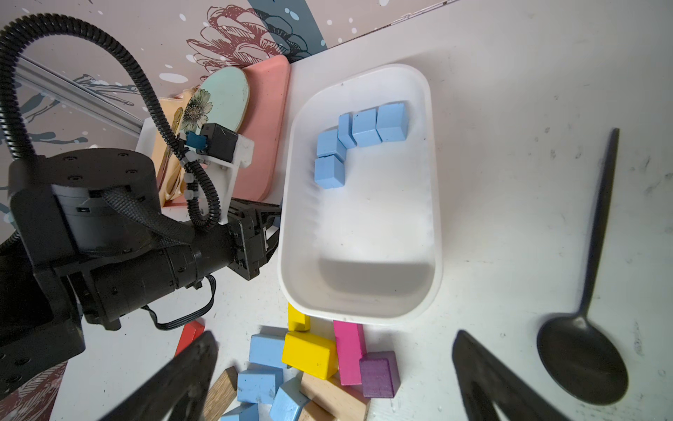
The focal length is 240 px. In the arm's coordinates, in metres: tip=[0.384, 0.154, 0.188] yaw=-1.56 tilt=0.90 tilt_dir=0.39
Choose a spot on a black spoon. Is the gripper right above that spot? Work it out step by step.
Black spoon: pixel (580, 357)
Going straight down, the gripper lands at: (395, 322)
Gap right in the picture ≈ 0.124 m
Gap up in the picture ≈ -0.021 m
Picture right, in the arm's axes = (cos(yaw), sin(yaw)) = (cos(-1.56), sin(-1.56)) = (0.011, -1.000)
Picture up, in the arm's axes = (-sin(yaw), cos(yaw)) = (1.000, 0.011)
Move = gap right × picture right + gap up × picture up = 0.124 × (0.011, -1.000) + (-0.021) × (1.000, 0.011) = (-0.020, -0.124) m
New position = tip + move = (0.384, 0.154) + (-0.020, -0.124) = (0.364, 0.030) m
Length of the move = √((-0.020)² + (-0.124)²) = 0.126 m
Lined up (within 0.02 m)? 0.126 ≥ 0.02, so no
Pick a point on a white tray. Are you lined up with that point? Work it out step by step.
White tray: pixel (361, 246)
Going straight down, the gripper lands at: (395, 322)
Gap right in the picture ≈ -0.047 m
Gap up in the picture ≈ 0.073 m
Picture right, in the arm's axes = (cos(yaw), sin(yaw)) = (cos(-1.56), sin(-1.56)) = (0.011, -1.000)
Picture up, in the arm's axes = (-sin(yaw), cos(yaw)) = (1.000, 0.011)
Move = gap right × picture right + gap up × picture up = -0.047 × (0.011, -1.000) + 0.073 × (1.000, 0.011) = (0.072, 0.048) m
New position = tip + move = (0.384, 0.154) + (0.072, 0.048) = (0.456, 0.202) m
Length of the move = √(0.072² + 0.048²) = 0.087 m
Lined up (within 0.02 m)? 0.087 ≥ 0.02, so no
